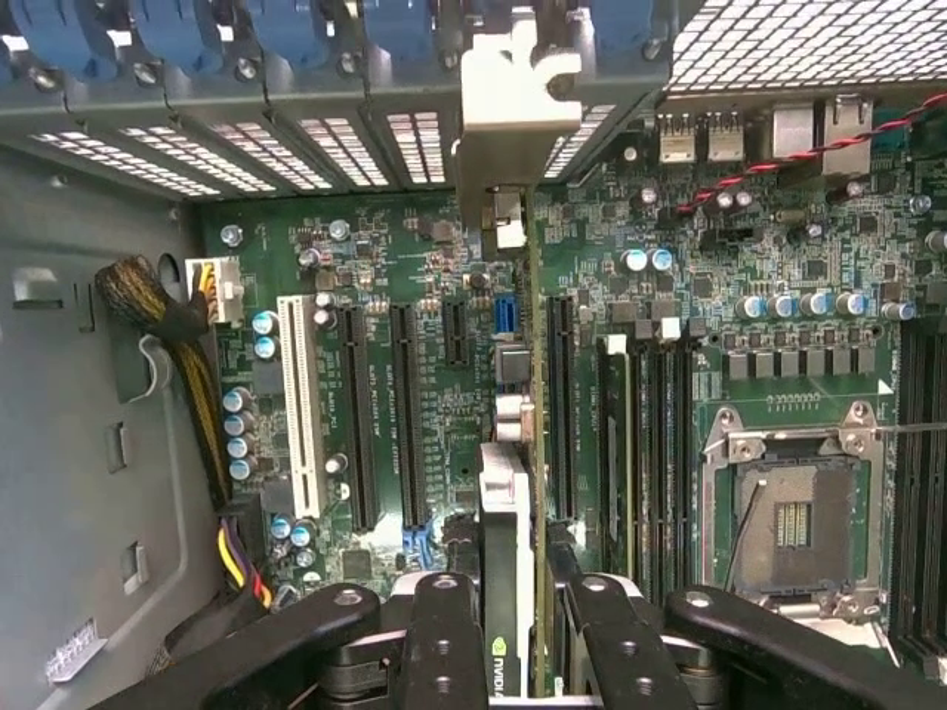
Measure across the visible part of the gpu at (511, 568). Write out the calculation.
Physical size ≈ 1.2 cm
Edges: (480, 570), (531, 568)
Size in the image = √((531 - 480)² + (570 - 568)²) = 51 px
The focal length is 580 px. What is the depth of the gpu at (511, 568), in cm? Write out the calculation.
Distance from the camera = focal length · physical size / size in the image = 580 · 1.2 / 51 = 13.6 cm
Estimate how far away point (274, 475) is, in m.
0.235
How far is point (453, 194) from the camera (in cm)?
22.7
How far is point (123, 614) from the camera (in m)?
0.174
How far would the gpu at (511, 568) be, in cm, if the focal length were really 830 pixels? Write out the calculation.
Distance from the camera = focal length · physical size / size in the image = 830 · 1.2 / 51 = 19.5 cm
